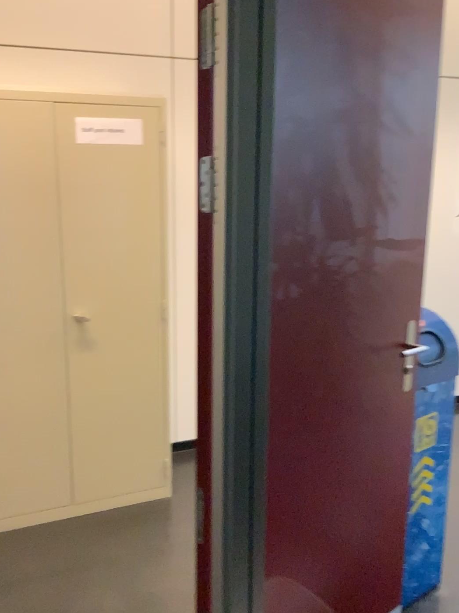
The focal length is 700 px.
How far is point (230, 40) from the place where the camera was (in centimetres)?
143

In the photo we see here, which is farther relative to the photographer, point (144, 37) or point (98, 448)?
point (144, 37)

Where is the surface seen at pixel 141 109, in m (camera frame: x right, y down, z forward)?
(-0.38, -0.85, 3.08)

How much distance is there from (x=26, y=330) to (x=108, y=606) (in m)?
1.19

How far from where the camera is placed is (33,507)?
3151 millimetres

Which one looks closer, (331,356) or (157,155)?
(331,356)

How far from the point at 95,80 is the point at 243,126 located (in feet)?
7.18

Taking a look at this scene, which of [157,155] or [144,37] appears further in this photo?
[144,37]

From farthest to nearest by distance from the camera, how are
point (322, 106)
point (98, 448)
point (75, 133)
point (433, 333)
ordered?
point (98, 448) → point (75, 133) → point (433, 333) → point (322, 106)

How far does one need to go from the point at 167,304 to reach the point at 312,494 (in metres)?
1.93

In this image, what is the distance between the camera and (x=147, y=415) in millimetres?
3352

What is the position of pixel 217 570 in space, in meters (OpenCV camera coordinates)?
(-0.03, 0.61, 1.62)

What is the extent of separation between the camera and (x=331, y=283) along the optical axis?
1.95 m

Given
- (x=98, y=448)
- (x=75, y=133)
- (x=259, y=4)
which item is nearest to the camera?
(x=259, y=4)

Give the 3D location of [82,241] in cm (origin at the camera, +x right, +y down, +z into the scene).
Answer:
(-64, -28, 305)

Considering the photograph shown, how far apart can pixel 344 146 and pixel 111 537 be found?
2.01 meters

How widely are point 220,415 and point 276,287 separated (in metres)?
0.32

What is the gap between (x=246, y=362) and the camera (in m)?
1.62

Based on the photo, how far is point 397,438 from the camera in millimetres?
2282

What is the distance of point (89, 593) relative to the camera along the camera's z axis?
8.61ft

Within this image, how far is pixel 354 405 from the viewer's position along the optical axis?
2.10m

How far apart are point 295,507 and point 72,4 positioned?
2566mm

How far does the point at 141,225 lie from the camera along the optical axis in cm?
318
